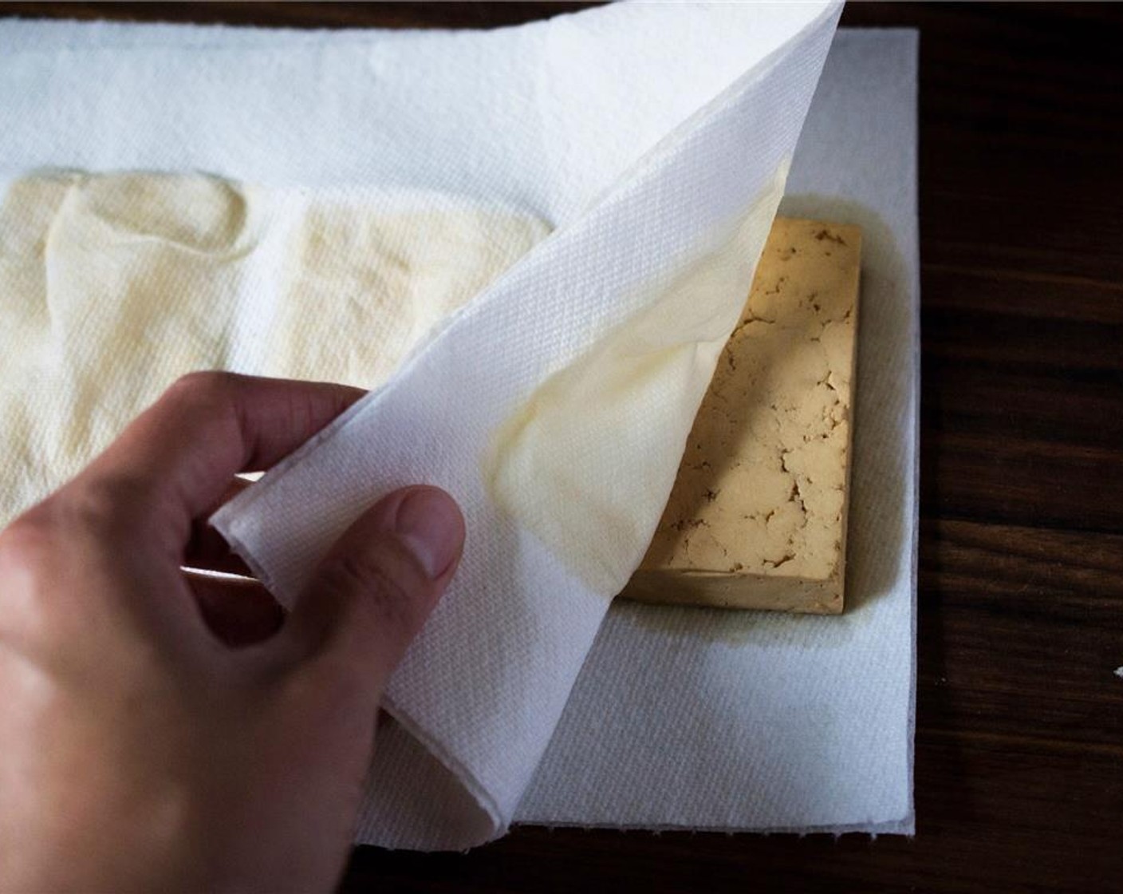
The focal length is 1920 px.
Prompt: The length of the yellow tofu block at pixel [770, 441] is what, in millimeters? Format: JSON
Response: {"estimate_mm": 129}

Prompt: Could you tell me how far apart the yellow tofu block at pixel [770, 441] and the textured paper towel at pixel [785, 670] really are, in millimeters? Format: JSON
Response: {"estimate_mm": 75}

